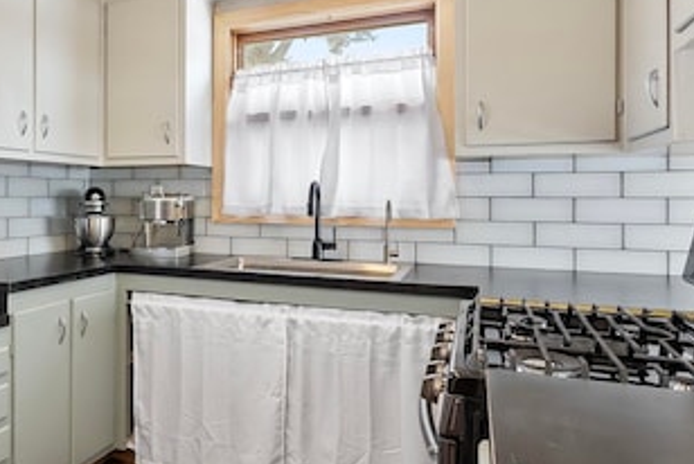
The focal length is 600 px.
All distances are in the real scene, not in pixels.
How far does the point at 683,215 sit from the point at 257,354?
165cm

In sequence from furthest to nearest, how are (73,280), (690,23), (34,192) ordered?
(34,192)
(73,280)
(690,23)

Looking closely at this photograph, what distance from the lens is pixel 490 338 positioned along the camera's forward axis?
140cm

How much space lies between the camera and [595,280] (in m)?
2.46

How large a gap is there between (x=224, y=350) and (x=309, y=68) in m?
1.37

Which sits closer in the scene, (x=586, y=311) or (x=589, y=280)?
(x=586, y=311)

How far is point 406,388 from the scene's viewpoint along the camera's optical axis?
88.1 inches

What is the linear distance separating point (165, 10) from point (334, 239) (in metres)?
1.36

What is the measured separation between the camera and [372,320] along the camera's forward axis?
2.26 metres

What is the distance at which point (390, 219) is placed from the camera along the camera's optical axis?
109 inches

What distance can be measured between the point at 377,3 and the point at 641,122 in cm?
122

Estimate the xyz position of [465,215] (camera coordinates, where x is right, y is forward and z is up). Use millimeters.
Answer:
(458, 2734, 82)

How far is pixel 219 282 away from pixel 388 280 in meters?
0.66

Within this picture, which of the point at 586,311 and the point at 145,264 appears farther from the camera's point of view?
the point at 145,264

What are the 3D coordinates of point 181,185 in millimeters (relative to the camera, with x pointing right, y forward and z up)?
(-879, 3026, 244)

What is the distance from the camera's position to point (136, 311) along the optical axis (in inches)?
97.1

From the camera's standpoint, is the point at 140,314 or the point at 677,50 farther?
the point at 140,314

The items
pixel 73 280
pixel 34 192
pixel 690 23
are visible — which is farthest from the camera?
pixel 34 192

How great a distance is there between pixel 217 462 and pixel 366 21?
80.9 inches

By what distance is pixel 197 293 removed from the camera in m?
2.41

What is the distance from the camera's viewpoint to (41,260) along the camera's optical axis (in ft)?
8.33

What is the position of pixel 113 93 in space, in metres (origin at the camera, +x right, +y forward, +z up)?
(-1.17, 2.78, 0.69)

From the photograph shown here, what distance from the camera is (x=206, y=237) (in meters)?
3.00
